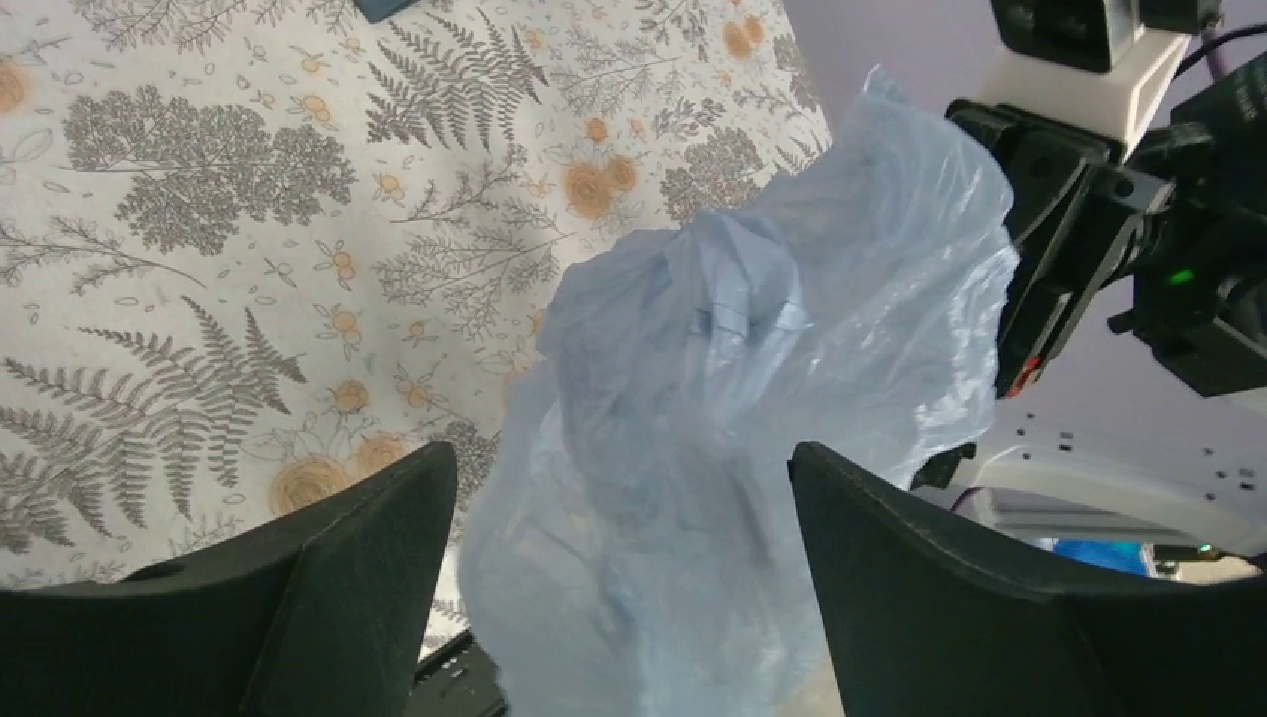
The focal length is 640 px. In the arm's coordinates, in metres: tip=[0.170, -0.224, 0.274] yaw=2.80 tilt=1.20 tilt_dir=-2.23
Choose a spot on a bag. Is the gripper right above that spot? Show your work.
Bag: pixel (776, 327)
Spot straight below the gripper: (576, 451)
Error right in the image ≈ 0.036 m
Error up in the image ≈ 0.031 m
Image right, in the arm's axes = (cos(yaw), sin(yaw)) = (cos(2.80), sin(2.80)) = (-0.942, 0.335)
Image up, in the arm's axes = (-sin(yaw), cos(yaw)) = (-0.335, -0.942)
Move = error right * image right + error up * image up = 0.036 * (-0.942, 0.335) + 0.031 * (-0.335, -0.942) = (-0.044, -0.017) m
Target = tip + move = (0.170, -0.224) + (-0.044, -0.017) = (0.126, -0.241) m
Length of the move = sqrt((-0.044)^2 + (-0.017)^2) = 0.047 m
Lined up (within 0.02 m)? 0.047 >= 0.02, so no
